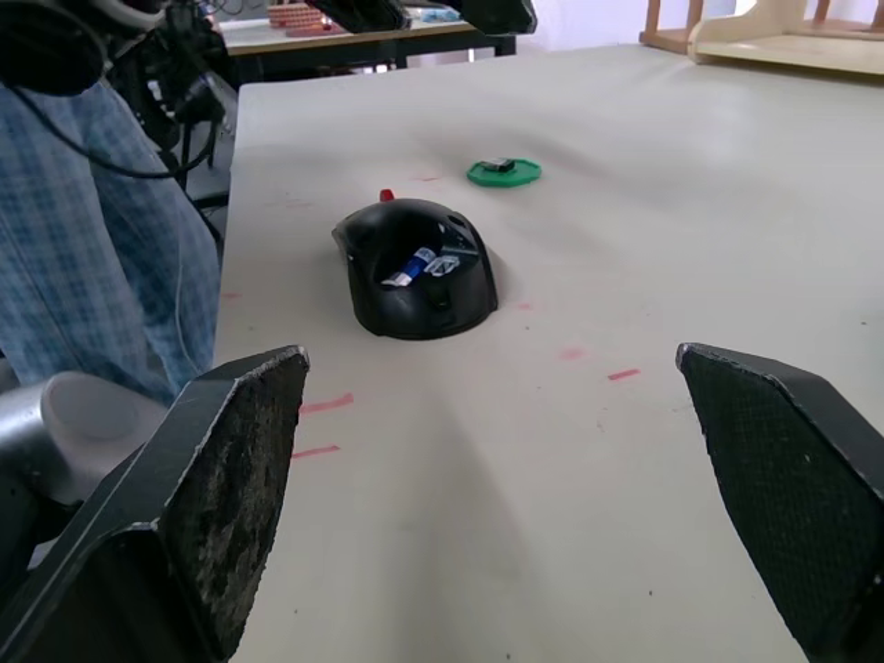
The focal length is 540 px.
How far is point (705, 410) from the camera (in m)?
0.10
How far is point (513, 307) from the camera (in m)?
0.21
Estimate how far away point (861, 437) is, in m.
0.07
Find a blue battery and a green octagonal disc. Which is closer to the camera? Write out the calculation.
Blue battery: pixel (424, 256), depth ≈ 21.8 cm
Green octagonal disc: pixel (526, 171), depth ≈ 34.4 cm
Depths: 21.8 < 34.4
Answer: blue battery
